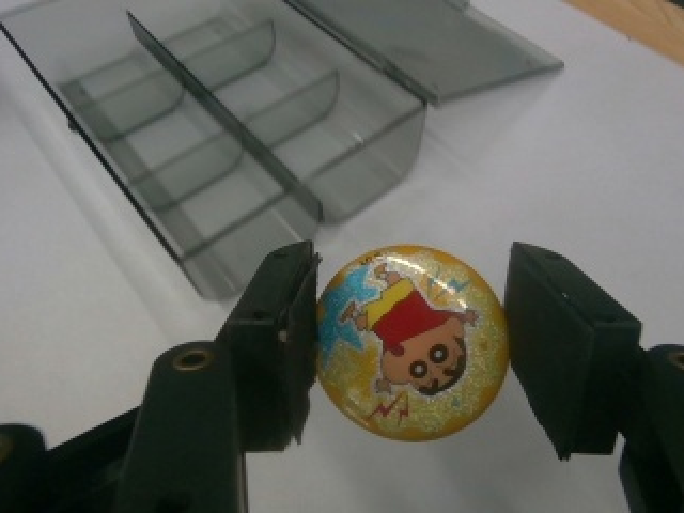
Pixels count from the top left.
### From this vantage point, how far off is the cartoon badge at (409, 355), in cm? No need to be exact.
8 centimetres

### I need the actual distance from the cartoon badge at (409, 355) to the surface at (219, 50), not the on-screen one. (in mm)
233 millimetres

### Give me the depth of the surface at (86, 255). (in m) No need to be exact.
0.22 metres

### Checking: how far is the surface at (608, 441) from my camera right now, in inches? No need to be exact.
3 inches

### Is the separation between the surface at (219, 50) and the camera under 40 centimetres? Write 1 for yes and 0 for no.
1

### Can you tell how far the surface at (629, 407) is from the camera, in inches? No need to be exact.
3 inches

